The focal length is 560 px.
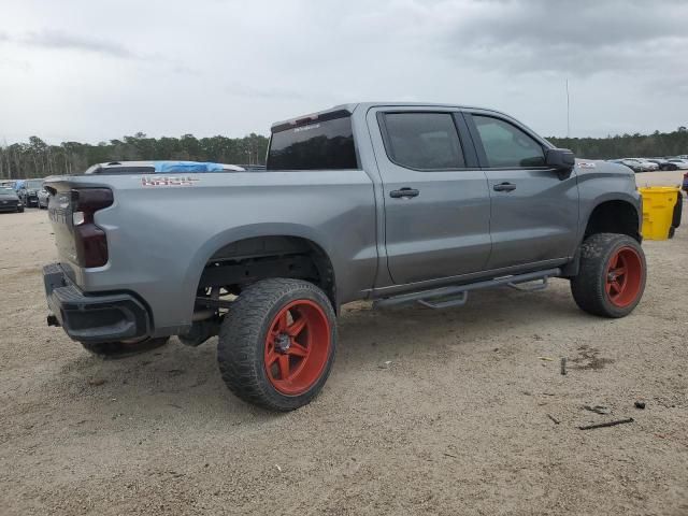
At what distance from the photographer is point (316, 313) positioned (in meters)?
3.52

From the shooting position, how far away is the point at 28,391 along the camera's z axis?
12.6ft

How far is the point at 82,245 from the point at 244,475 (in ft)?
4.63

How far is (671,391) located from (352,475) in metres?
2.14

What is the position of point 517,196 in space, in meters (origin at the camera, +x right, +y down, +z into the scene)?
(1.39, -0.50, 4.46)

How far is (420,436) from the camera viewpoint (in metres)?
2.99

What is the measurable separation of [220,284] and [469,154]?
7.07 ft

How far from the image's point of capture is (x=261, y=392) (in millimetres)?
3152

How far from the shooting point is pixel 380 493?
2.49 metres

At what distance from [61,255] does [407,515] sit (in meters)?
2.64

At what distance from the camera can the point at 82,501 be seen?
253cm

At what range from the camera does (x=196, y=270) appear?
3057 millimetres

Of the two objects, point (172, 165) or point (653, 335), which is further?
point (172, 165)

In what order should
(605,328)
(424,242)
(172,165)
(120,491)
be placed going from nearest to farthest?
(120,491) < (424,242) < (605,328) < (172,165)

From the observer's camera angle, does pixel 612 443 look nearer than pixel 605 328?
Yes

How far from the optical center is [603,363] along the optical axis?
3.96 metres

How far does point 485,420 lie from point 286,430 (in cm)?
112

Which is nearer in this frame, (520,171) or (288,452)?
(288,452)

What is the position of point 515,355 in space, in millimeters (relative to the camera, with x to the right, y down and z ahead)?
(1303, 739, 4230)

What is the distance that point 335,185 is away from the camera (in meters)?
3.57

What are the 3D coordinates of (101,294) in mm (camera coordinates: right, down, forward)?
(-1264, 188, 2902)

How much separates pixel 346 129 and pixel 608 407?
2.45 metres

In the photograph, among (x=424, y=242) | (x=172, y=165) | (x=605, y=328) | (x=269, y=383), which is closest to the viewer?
(x=269, y=383)
